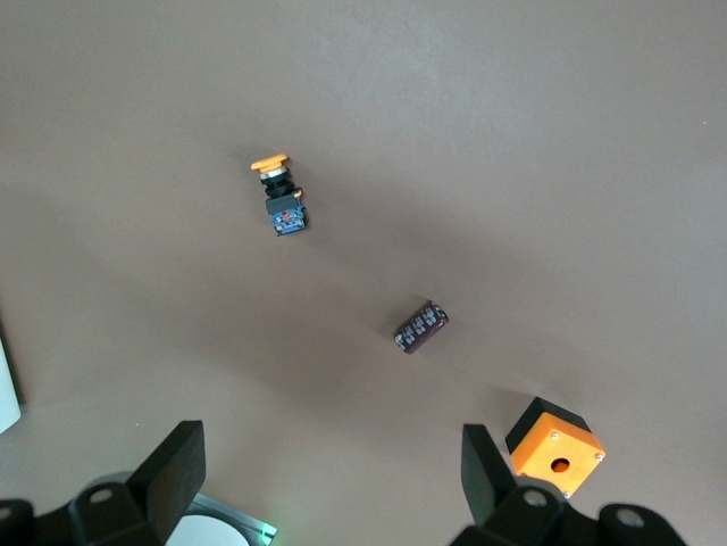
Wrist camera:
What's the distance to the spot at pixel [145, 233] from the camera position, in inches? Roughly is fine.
20 in
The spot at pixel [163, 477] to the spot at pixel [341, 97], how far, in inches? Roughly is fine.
16 in
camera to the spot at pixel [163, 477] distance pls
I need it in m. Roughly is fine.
0.12 m
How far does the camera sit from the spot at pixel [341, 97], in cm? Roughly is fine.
45 cm
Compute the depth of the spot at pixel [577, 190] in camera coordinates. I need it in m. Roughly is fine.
0.46 m
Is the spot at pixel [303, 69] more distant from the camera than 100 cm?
no
